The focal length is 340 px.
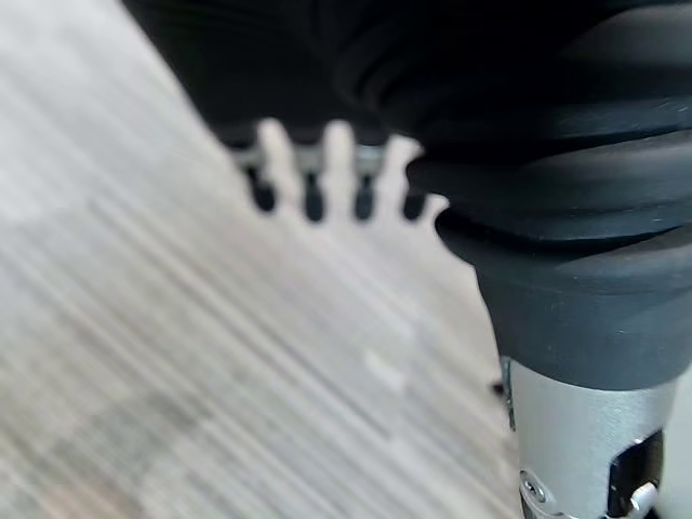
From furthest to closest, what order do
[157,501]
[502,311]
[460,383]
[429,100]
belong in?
[460,383]
[157,501]
[502,311]
[429,100]

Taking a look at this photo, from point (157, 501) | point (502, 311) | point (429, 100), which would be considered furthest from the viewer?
point (157, 501)

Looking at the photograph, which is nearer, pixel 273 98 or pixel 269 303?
pixel 273 98

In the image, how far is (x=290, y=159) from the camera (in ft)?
1.256

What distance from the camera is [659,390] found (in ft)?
0.294

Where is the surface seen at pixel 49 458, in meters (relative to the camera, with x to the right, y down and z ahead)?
(-0.214, 0.127, 0.236)

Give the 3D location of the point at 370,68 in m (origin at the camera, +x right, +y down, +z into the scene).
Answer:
(0.004, -0.045, 0.072)

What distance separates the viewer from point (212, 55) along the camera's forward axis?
91 millimetres

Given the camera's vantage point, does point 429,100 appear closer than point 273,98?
Yes

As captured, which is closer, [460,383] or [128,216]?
[128,216]

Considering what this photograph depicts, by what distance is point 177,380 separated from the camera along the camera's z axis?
0.282 metres

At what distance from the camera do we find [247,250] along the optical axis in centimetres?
34.1

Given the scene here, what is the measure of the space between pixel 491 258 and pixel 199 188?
337mm

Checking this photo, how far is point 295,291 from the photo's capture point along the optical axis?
344 millimetres

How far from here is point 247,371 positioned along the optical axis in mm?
303

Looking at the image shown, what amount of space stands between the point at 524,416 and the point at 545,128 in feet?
0.279

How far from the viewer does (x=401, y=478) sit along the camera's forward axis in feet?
1.046

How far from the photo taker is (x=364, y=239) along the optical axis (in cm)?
37.9

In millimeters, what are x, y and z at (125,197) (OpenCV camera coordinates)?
(-213, -77, 318)

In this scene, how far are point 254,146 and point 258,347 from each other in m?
0.221

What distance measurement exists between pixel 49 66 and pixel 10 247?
194mm

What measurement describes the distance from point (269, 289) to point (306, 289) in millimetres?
37

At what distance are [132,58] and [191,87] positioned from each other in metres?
0.350
